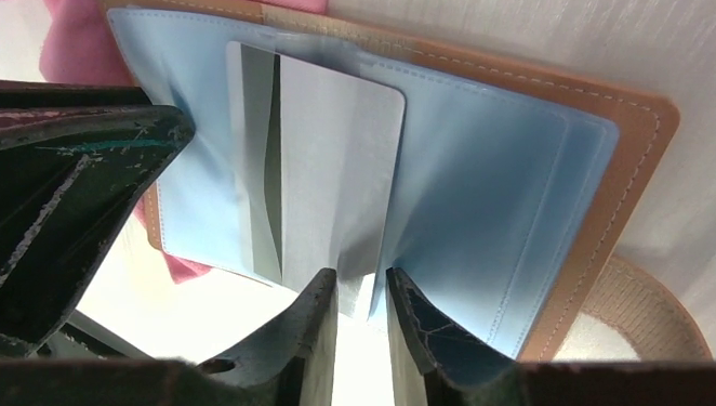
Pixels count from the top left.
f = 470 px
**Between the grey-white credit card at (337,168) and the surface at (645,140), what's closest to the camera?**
surface at (645,140)

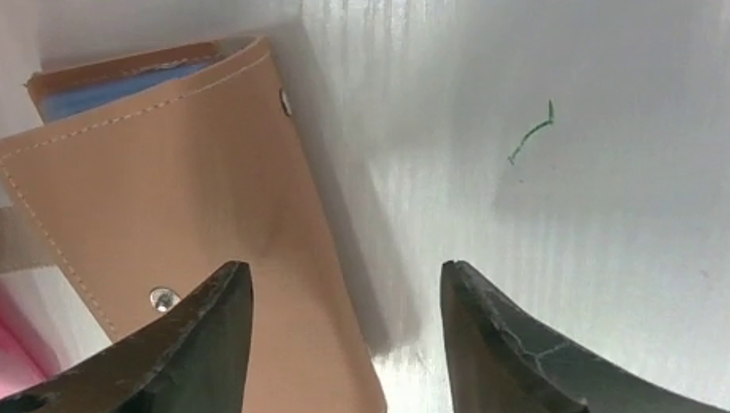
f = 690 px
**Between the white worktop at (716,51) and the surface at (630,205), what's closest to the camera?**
white worktop at (716,51)

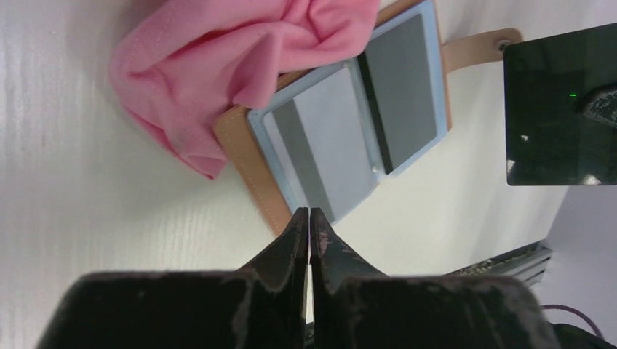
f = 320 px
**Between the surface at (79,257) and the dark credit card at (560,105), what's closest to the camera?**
surface at (79,257)

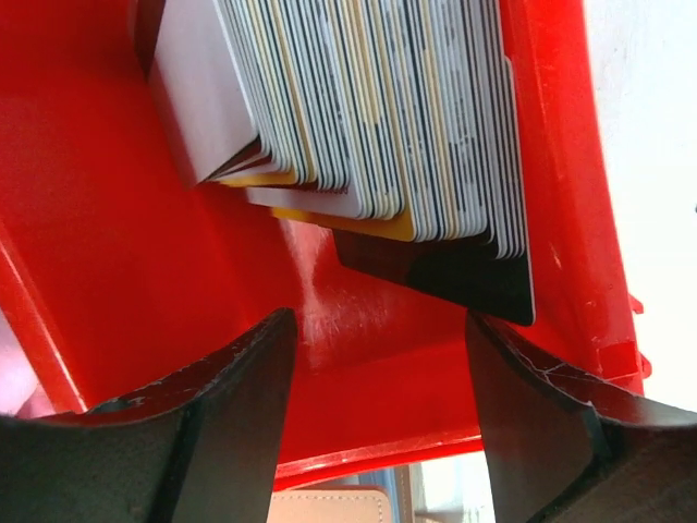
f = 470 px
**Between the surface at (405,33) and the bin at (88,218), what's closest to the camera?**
surface at (405,33)

